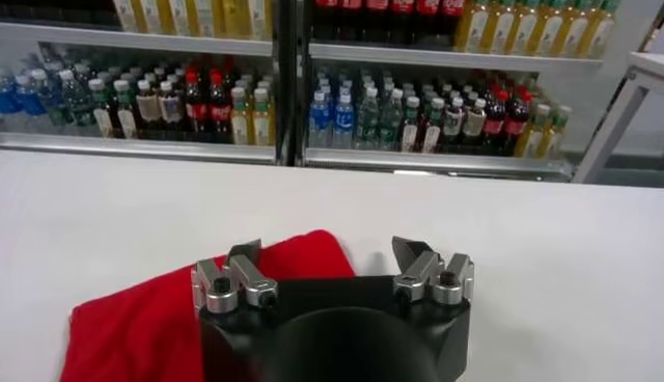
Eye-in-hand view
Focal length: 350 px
(1) Quick one: depth of the red sleeve at pixel (295,254)?
Solution: Its depth is about 224 mm.
(2) Find the distance between the spot at (81,158) and the camera.
Solution: Estimated at 299 mm.
(3) What's the distance between the red sleeve at pixel (295,254) and the spot at (327,220)?
Solution: It's about 44 mm.
(4) How much distance separates the camera from the spot at (521,297)?
Solution: About 213 mm.
(5) For the spot at (327,220) and the spot at (1,110), which is farther from the camera?
Solution: The spot at (1,110) is the more distant one.
